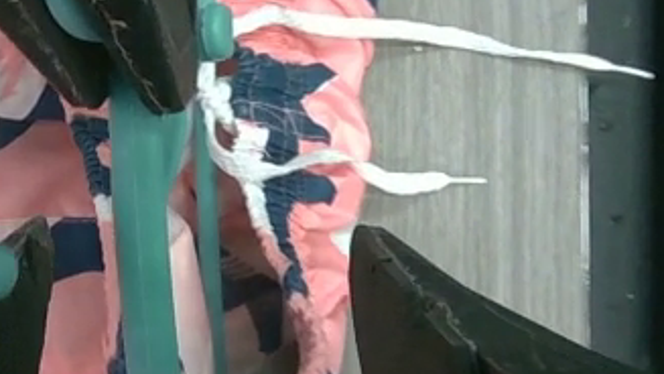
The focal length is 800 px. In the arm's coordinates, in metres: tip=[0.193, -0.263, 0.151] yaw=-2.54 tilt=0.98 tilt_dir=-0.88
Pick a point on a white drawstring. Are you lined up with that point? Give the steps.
White drawstring: at (246, 161)
Spot straight below the gripper: (248, 235)
Error right in the picture ~ 0.000 m
Error up in the picture ~ 0.021 m
Picture right, in the arm's axes = (cos(yaw), sin(yaw)) = (cos(-2.54), sin(-2.54)) = (-0.824, -0.566)
Picture up, in the arm's axes = (-sin(yaw), cos(yaw)) = (0.566, -0.824)
Move = error right * picture right + error up * picture up = 0.000 * (-0.824, -0.566) + 0.021 * (0.566, -0.824) = (0.012, -0.017) m
Goal = tip + move = (0.193, -0.263) + (0.012, -0.017) = (0.205, -0.280) m
Distance to move = sqrt(0.012**2 + (-0.017)**2) = 0.021 m
Lined up (within 0.02 m)? 0.021 >= 0.02, so no
